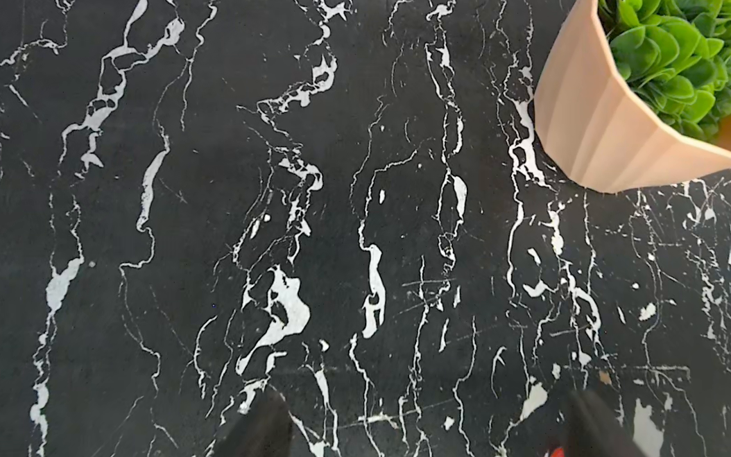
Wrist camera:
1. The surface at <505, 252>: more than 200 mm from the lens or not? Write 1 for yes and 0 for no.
1
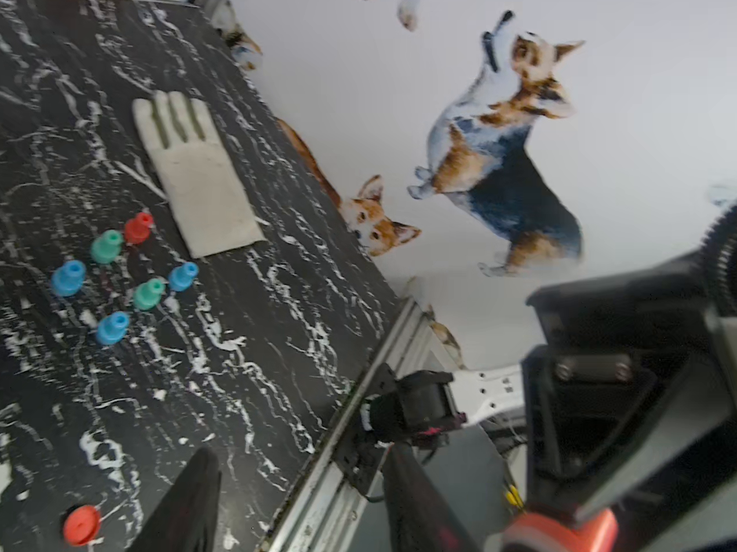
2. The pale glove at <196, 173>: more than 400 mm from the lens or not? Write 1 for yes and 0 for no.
1
